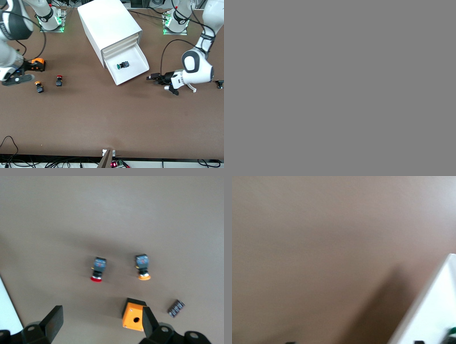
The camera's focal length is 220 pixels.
Which one is closer up, the surface at [316, 237] or the surface at [431, 321]? The surface at [316, 237].
Which one is closer up, the surface at [250, 283] or the surface at [320, 226]? The surface at [250, 283].
What's the range from the camera to the surface at [354, 276]? (in m) 0.308 meters.
Looking at this photo, what's the depth of the surface at [345, 191]? (in m) 0.288 meters.
What distance is the surface at [381, 198] from the camera at? (in m) 0.327 meters.
